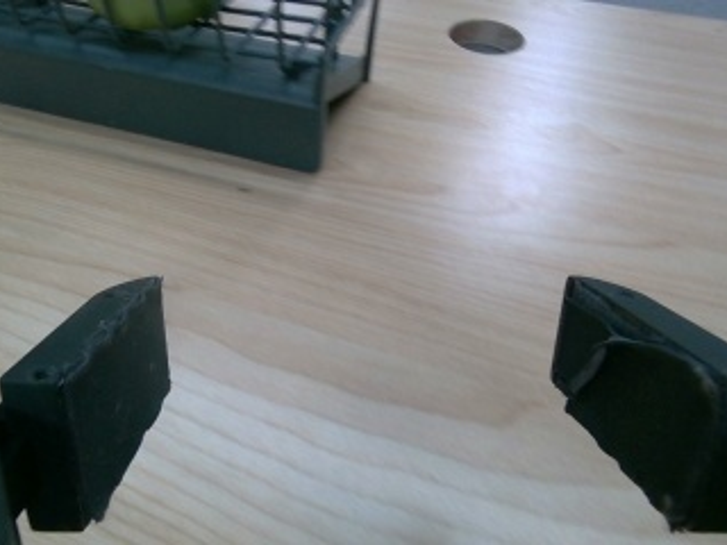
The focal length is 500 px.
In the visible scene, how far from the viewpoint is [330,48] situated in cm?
20.6

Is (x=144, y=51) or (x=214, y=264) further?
(x=144, y=51)

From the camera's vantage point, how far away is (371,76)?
0.295m

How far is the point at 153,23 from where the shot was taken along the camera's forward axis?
0.698ft

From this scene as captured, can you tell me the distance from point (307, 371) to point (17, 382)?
117mm

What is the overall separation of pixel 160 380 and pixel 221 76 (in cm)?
16.8

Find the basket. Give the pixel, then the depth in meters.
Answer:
(180, 91), 0.219 meters

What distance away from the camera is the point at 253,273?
196mm

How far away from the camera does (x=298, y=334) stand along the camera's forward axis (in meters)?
0.180

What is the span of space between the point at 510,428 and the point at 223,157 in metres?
0.175

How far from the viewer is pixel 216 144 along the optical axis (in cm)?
23.7

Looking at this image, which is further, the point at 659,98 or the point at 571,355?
the point at 659,98

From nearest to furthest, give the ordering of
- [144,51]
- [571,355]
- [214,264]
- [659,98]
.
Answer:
[571,355] → [214,264] → [144,51] → [659,98]

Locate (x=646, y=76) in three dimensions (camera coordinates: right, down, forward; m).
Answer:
(0.170, -0.119, 0.313)

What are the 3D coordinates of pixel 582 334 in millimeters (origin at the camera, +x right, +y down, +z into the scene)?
(37, 11, 88)

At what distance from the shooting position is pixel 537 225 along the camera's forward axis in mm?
225

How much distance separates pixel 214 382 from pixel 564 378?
4.52 inches

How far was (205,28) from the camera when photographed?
229 millimetres
